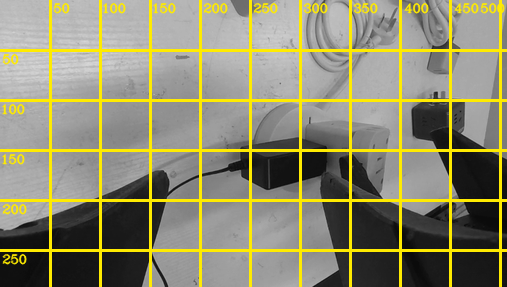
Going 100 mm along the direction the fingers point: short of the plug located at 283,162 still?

no

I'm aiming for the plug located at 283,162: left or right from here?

right

